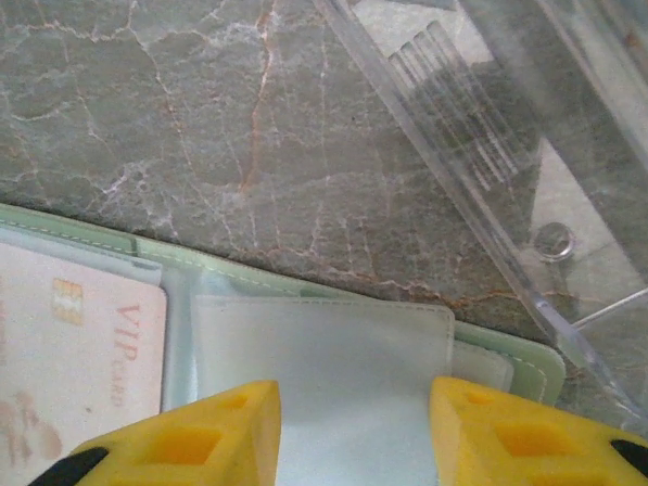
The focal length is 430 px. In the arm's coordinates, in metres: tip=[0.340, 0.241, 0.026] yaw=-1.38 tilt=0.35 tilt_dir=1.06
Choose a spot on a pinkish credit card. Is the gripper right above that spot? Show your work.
Pinkish credit card: at (81, 356)
Going straight down, the gripper lands at: (361, 379)
Error right in the picture ≈ -0.083 m
Error up in the picture ≈ -0.005 m (measured in the arm's xy plane; from this camera angle, the point appears above the landing spot)
Picture right, in the arm's axes = (cos(yaw), sin(yaw)) = (cos(-1.38), sin(-1.38)) = (0.190, -0.982)
Picture up, in the arm's axes = (-sin(yaw), cos(yaw)) = (0.982, 0.190)
Move = error right × picture right + error up × picture up = -0.083 × (0.190, -0.982) + (-0.005) × (0.982, 0.190) = (-0.021, 0.081) m
Target = tip + move = (0.340, 0.241) + (-0.021, 0.081) = (0.319, 0.322) m
Length of the move = √((-0.021)² + 0.081²) = 0.084 m
Lined up (within 0.02 m)? 0.084 ≥ 0.02, so no
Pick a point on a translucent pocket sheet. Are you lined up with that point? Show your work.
Translucent pocket sheet: at (335, 349)
Going straight down, the gripper lands at: (361, 379)
Error right in the picture ≈ -0.007 m
Error up in the picture ≈ 0.006 m
Picture right, in the arm's axes = (cos(yaw), sin(yaw)) = (cos(-1.38), sin(-1.38)) = (0.190, -0.982)
Picture up, in the arm's axes = (-sin(yaw), cos(yaw)) = (0.982, 0.190)
Move = error right × picture right + error up × picture up = -0.007 × (0.190, -0.982) + 0.006 × (0.982, 0.190) = (0.005, 0.008) m
Target = tip + move = (0.340, 0.241) + (0.005, 0.008) = (0.345, 0.249) m
Length of the move = √(0.005² + 0.008²) = 0.009 m
Lined up (within 0.02 m)? 0.009 < 0.02, so yes
